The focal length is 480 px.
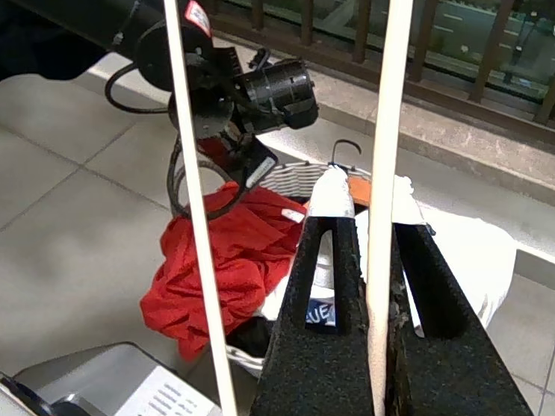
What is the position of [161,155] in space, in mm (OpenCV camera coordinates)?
(-329, -149, 1421)

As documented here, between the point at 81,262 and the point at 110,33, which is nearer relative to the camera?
the point at 110,33

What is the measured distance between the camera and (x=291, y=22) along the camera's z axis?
1.055 m

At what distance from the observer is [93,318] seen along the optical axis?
3.511 ft

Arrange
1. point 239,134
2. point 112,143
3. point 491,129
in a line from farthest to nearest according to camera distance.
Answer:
point 112,143, point 491,129, point 239,134

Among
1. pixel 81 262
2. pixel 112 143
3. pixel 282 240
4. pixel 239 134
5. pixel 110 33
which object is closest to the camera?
pixel 110 33

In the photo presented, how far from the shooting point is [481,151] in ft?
2.882

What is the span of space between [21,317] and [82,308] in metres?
0.134

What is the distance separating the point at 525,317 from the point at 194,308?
2.318 ft

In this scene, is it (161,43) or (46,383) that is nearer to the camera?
(161,43)

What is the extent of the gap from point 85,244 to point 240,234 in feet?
2.262

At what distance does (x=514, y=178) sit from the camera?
849 mm

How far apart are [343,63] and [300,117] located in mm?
610

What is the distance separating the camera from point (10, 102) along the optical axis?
1656mm

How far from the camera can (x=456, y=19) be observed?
0.847 meters

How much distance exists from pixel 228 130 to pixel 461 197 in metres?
0.674

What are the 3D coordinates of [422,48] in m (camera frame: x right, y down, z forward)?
(0.275, -0.301, 0.891)

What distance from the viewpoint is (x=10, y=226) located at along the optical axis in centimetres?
128.8

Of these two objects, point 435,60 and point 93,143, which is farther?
point 93,143

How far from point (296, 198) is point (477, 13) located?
458 mm

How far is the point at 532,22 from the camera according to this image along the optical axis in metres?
0.777

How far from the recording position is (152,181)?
1.350m

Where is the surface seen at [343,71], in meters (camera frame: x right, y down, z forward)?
(0.140, -0.288, 1.010)
